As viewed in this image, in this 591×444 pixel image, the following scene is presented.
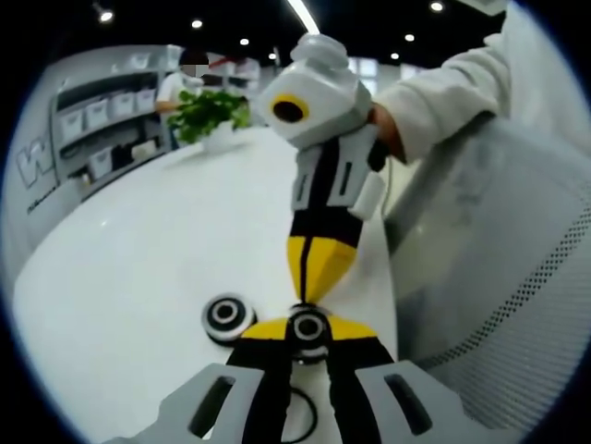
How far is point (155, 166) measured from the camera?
0.73m

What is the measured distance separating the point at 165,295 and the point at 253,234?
13.2 centimetres

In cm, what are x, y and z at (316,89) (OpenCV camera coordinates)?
(0.9, -8.8, 10.3)

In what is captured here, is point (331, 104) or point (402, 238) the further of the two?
point (402, 238)

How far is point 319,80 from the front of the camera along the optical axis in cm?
9.8

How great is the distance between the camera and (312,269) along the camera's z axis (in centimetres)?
12.7

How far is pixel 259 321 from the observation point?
0.14 meters

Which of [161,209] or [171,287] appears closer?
[171,287]

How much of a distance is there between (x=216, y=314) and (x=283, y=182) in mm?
308

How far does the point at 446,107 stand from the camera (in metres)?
0.14

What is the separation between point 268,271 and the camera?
0.19 metres

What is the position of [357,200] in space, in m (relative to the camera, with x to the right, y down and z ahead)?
(0.034, -0.017, 0.118)

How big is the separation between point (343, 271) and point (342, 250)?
19 millimetres

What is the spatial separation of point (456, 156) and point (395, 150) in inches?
3.38

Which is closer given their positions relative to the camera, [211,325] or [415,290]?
[211,325]

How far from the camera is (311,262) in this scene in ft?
0.42

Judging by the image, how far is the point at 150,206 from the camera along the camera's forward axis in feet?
1.11
